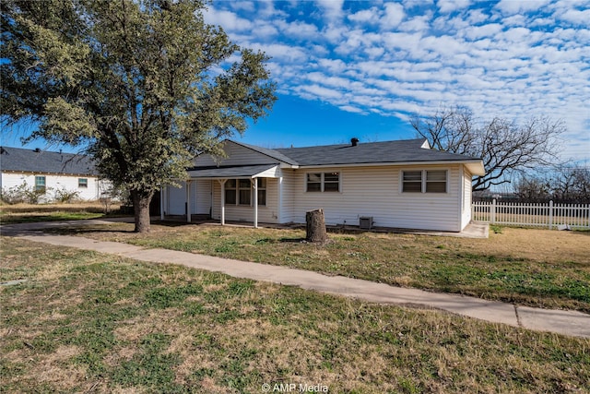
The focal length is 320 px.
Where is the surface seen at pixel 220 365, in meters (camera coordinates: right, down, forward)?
(-0.68, 1.54, 2.88)

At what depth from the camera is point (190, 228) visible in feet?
43.2

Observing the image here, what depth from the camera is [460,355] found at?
121 inches

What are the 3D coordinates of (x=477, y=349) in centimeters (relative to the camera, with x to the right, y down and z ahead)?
(185, 154, 318)

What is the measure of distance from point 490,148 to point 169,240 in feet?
82.8

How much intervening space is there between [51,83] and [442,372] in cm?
1288

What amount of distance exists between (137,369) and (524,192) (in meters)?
31.2

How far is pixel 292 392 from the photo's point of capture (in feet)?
8.32

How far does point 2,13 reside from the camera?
970 centimetres

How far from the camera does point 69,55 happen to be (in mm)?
8734

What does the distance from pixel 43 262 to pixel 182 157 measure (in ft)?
16.7

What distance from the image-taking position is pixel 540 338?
133 inches

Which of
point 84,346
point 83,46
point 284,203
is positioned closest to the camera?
point 84,346

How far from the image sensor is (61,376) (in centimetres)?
269

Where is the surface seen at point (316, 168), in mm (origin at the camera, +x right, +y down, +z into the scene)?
(981, -1294, 14273)

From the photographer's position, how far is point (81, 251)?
7996 millimetres

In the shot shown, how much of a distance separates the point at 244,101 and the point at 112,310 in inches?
413

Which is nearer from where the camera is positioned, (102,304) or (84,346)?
(84,346)

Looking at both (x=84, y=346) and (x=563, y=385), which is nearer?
(x=563, y=385)

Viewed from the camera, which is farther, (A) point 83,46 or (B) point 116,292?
(A) point 83,46

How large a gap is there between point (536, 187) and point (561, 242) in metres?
19.3

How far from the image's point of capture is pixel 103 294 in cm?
471

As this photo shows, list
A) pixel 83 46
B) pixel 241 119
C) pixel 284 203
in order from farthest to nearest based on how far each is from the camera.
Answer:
pixel 284 203 → pixel 241 119 → pixel 83 46
